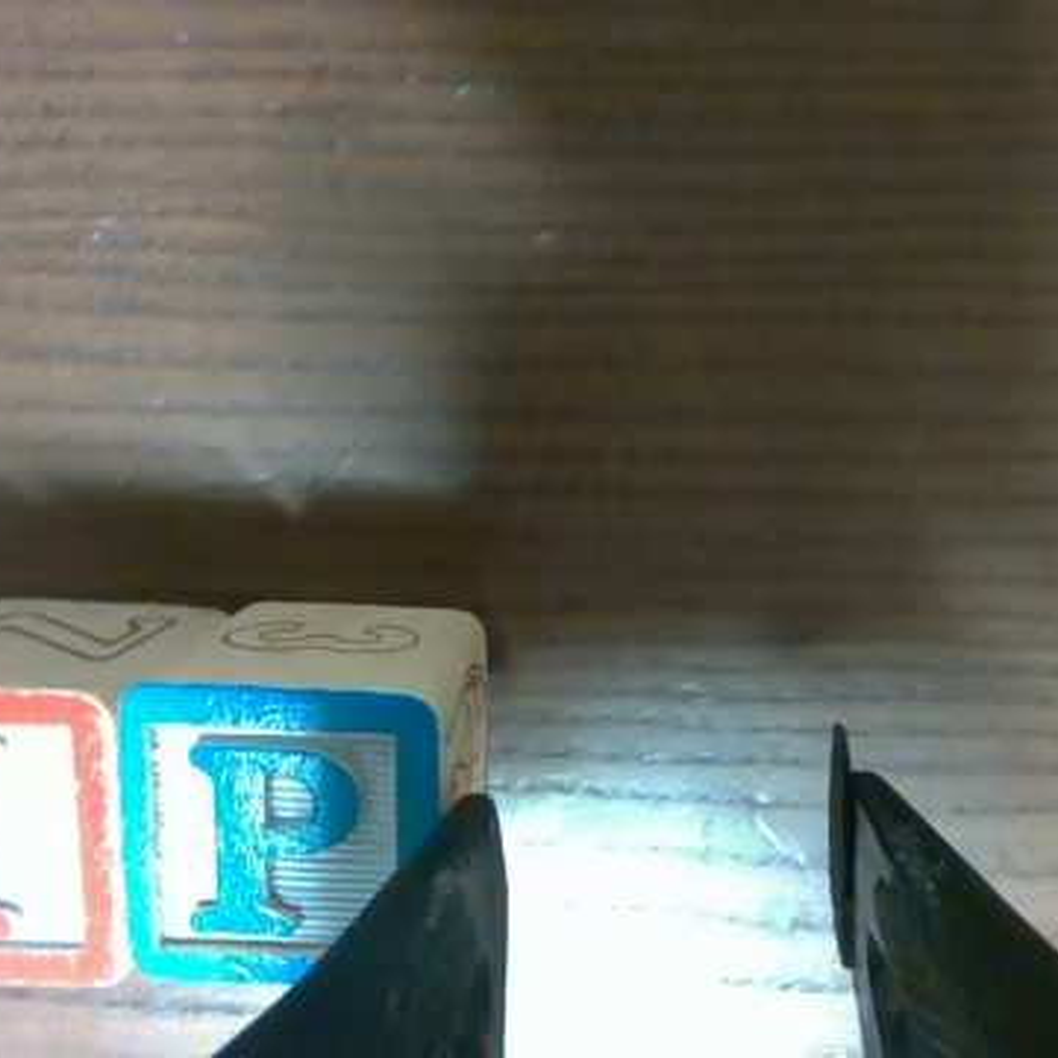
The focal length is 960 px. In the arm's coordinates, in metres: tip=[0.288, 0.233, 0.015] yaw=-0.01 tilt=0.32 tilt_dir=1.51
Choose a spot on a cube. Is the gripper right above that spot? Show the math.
Cube: pixel (301, 733)
Going straight down, the gripper lands at: (645, 780)
Error right in the image ~ -0.032 m
Error up in the image ~ 0.017 m
Image right, in the arm's axes = (cos(yaw), sin(yaw)) = (cos(-0.01), sin(-0.01)) = (1.000, -0.010)
Image up, in the arm's axes = (-sin(yaw), cos(yaw)) = (0.010, 1.000)
Move = error right * image right + error up * image up = -0.032 * (1.000, -0.010) + 0.017 * (0.010, 1.000) = (-0.032, 0.017) m
New position = tip + move = (0.288, 0.233) + (-0.032, 0.017) = (0.256, 0.250) m
Distance to move = sqrt((-0.032)**2 + 0.017**2) = 0.036 m
Lined up (within 0.02 m)? 0.036 >= 0.02, so no
